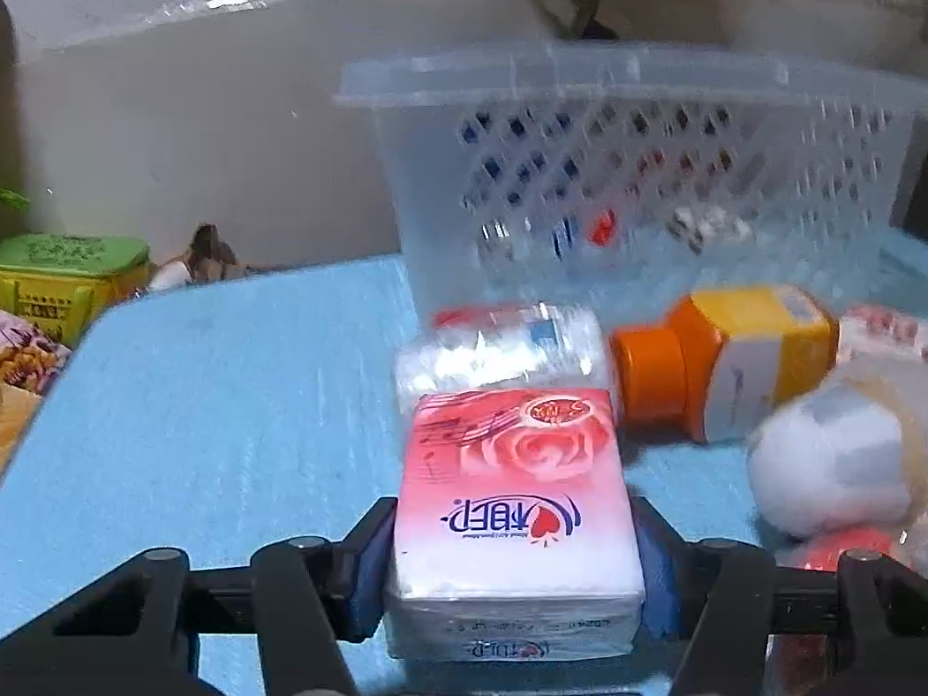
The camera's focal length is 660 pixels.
1. The pink rose-print tissue pack is where the orange bottle has to end up. Which way does it move, left or right?
left
2. The orange bottle is fixed. To meet it, should the pink rose-print tissue pack go farther from the camera or closer to the camera? Reply with one of those two words.
farther
3. width of the pink rose-print tissue pack more than 2.1 cm? True or false?
True.
